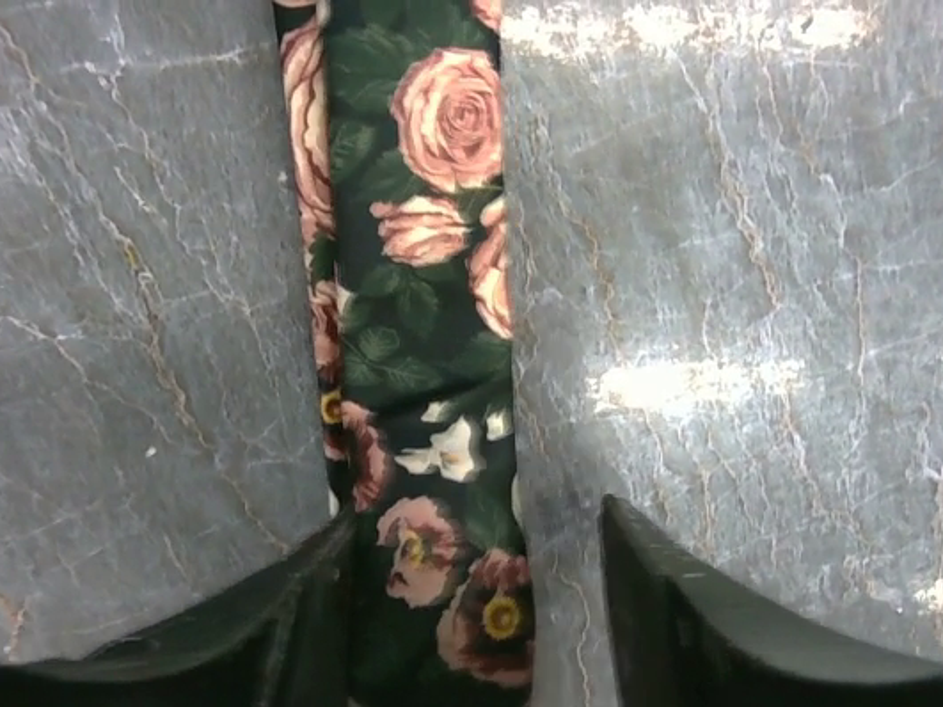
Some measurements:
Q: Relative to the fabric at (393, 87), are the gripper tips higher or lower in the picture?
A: Lower
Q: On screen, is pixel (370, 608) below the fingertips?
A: Yes
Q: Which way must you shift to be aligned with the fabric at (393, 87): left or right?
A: Left
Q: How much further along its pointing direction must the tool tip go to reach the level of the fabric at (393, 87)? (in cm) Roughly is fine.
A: 4 cm
